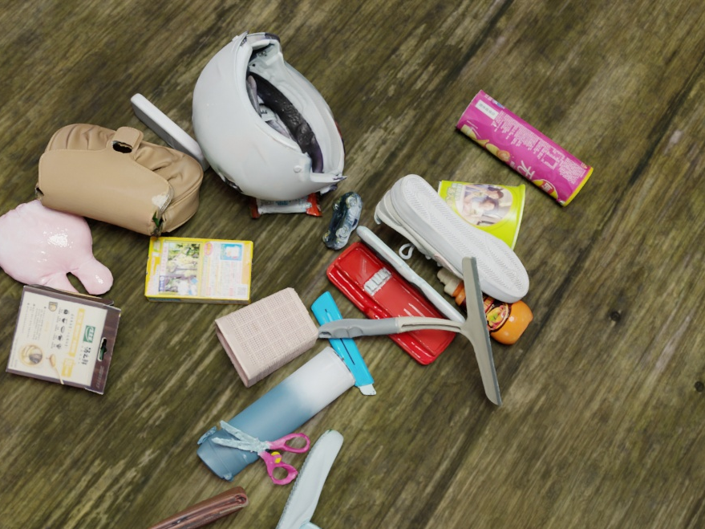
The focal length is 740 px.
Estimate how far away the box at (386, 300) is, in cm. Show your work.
Opposite edges: (343, 250), (447, 346)
Actual size across the line of sight ≈ 19.6 cm
Apparent size = √((447 - 343)² + (346 - 250)²) = 142 px
Depth = focal length × actual size / apparent size = 740 × 19.6 / 142 = 102.1 cm
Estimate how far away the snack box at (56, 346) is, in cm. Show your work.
Opposite edges: (14, 329), (113, 350)
Actual size across the line of sight ≈ 12.9 cm
Apparent size = √((113 - 14)² + (350 - 329)²) = 101 px
Depth = focal length × actual size / apparent size = 740 × 12.9 / 101 = 94.5 cm
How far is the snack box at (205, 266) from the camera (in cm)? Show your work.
Opposite edges: (146, 269), (251, 274)
Actual size across the line of sight ≈ 14.5 cm
Apparent size = √((251 - 146)² + (274 - 269)²) = 105 px
Depth = focal length × actual size / apparent size = 740 × 14.5 / 105 = 102.2 cm
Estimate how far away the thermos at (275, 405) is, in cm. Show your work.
Opposite edges: (206, 465), (344, 362)
Actual size across the line of sight ≈ 22.6 cm
Apparent size = √((344 - 206)² + (465 - 362)²) = 172 px
Depth = focal length × actual size / apparent size = 740 × 22.6 / 172 = 97.2 cm
